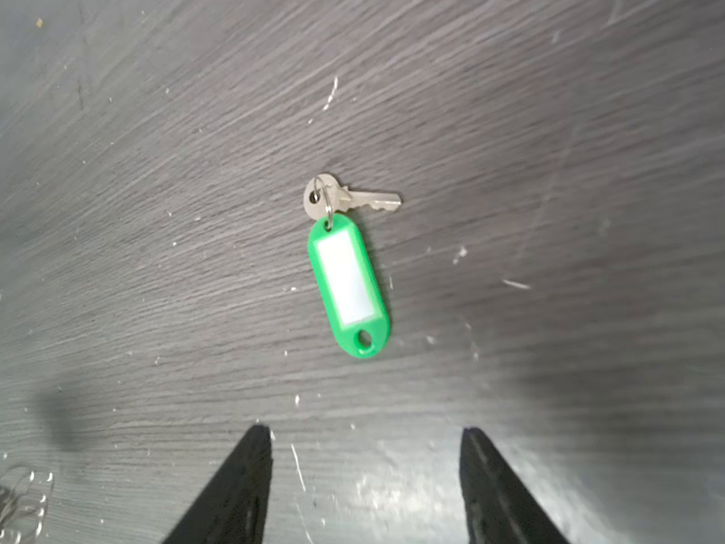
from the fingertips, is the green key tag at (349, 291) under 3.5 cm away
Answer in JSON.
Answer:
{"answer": false}
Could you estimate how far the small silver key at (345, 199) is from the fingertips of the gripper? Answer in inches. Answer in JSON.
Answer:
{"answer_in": 2.9}
